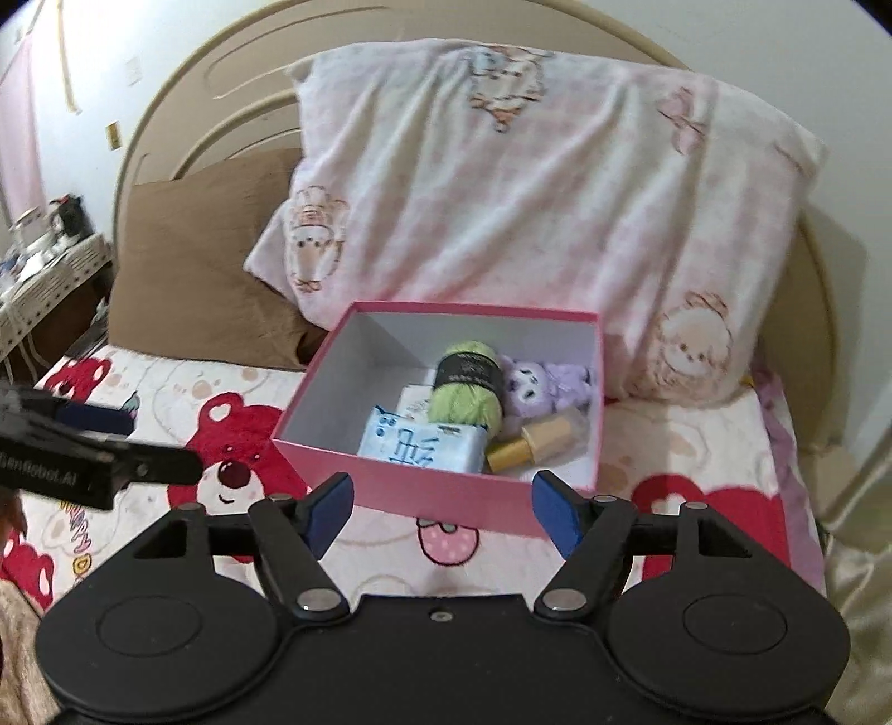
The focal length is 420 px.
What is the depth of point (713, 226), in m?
0.332
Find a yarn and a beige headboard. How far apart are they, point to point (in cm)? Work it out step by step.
Yarn: pixel (468, 390), depth ~ 40.3 cm
Beige headboard: pixel (195, 100), depth ~ 55.3 cm
Gap in the image plane ~ 73.9 cm
Depth gap = 55.3 - 40.3 = 15.0 cm
Total distance = sqrt(gap in the image plane**2 + depth gap**2) = sqrt(73.9**2 + 15.0**2) = 75.4 cm
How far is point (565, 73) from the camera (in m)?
0.333
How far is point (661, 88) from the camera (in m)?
0.295
